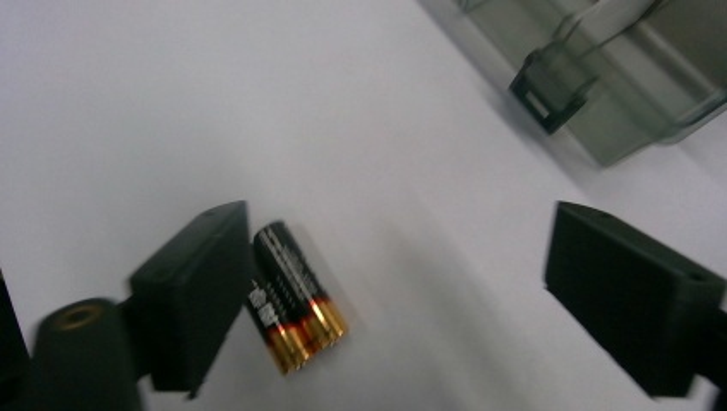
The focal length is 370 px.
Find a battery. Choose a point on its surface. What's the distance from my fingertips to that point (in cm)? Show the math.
Where the fingertips would meet: pixel (392, 226), depth ≈ 11.2 cm
Battery: pixel (288, 273), depth ≈ 13.4 cm
Ahead = object depth - fingertip depth = 13.4 - 11.2 = 2.2 cm
Right of the fingertips ≈ -3.5 cm
Down from the fingertips ≈ 1.8 cm
Straight-line distance = √(ahead² + right² + down²) = √(2.2² + (-3.5)² + 1.8²) = 4.5 cm
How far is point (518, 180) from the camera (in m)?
0.15
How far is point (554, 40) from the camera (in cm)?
13.0
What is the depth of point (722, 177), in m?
0.15
